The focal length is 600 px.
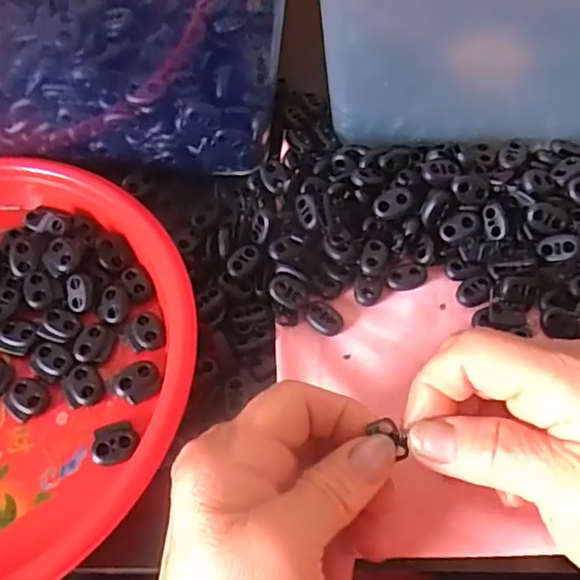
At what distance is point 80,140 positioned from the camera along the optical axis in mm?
328

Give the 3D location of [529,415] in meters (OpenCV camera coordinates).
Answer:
(0.081, 0.042, 0.204)

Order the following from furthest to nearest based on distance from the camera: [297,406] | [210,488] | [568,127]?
[568,127] → [297,406] → [210,488]

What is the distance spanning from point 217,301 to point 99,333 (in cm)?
6.2

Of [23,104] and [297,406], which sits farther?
[23,104]

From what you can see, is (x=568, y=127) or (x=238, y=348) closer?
(x=238, y=348)

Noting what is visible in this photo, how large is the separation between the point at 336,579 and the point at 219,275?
154 millimetres

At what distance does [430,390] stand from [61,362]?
180 millimetres

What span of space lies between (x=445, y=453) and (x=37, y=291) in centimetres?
21.4

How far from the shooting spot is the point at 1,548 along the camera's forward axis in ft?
0.852

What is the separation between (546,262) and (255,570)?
0.702 ft

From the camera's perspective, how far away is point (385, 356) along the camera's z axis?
30.3 centimetres

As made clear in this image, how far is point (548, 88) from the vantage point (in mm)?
360

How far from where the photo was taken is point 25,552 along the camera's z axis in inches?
9.97

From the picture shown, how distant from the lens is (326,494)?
0.687 ft

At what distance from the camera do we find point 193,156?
34.7 cm

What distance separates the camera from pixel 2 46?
0.298 meters

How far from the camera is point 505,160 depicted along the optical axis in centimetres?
32.9

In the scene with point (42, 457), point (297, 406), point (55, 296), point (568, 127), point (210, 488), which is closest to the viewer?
point (210, 488)

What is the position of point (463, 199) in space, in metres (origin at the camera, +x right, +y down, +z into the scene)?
(0.091, -0.047, 0.316)

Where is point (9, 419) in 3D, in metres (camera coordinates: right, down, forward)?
(-0.134, 0.062, 0.289)

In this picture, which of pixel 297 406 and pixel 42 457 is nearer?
pixel 297 406
